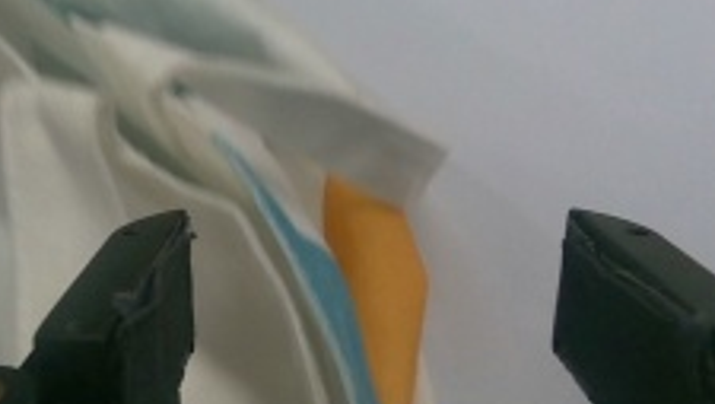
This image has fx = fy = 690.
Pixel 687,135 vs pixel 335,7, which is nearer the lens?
pixel 687,135
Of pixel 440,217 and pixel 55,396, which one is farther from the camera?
pixel 440,217
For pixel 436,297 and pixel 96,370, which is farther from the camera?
pixel 436,297
